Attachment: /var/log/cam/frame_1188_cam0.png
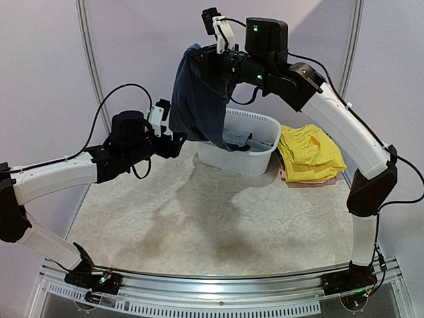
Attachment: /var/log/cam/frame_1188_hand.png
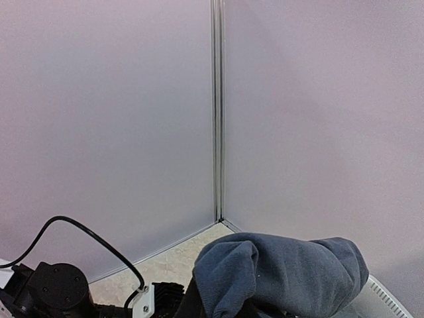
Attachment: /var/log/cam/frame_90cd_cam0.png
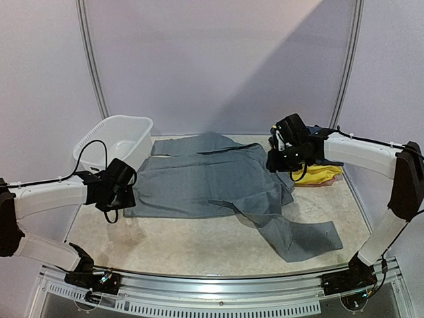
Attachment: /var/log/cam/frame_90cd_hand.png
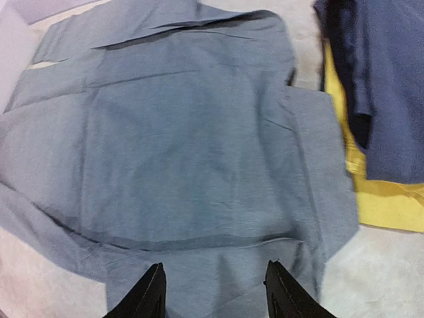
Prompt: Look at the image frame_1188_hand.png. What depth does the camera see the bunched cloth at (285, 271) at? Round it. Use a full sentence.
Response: The bunched cloth at (285, 271) has a depth from the camera of 3 in.

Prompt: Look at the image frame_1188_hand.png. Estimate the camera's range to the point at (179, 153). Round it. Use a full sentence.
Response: The image puts the point at (179, 153) at a depth of 28 in.

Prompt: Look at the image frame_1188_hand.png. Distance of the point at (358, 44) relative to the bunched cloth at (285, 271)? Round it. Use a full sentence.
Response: distance from the bunched cloth at (285, 271) to the point at (358, 44) is roughly 18 in

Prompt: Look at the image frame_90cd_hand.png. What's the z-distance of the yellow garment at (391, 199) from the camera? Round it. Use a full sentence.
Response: The camera sees the yellow garment at (391, 199) at a depth of 7 in.

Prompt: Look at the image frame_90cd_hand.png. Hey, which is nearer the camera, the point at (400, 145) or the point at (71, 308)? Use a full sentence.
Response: In the comparison between the point at (400, 145) and the point at (71, 308), the closer to the camera is the point at (400, 145).

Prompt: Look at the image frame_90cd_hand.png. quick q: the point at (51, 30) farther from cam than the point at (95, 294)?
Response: Yes

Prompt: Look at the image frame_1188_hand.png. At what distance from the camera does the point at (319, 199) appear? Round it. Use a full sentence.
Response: The point at (319, 199) sits 21 in from the camera.

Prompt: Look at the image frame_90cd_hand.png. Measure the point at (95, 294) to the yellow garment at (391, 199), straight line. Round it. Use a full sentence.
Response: The 3D distance between the point at (95, 294) and the yellow garment at (391, 199) comes to 14 in.

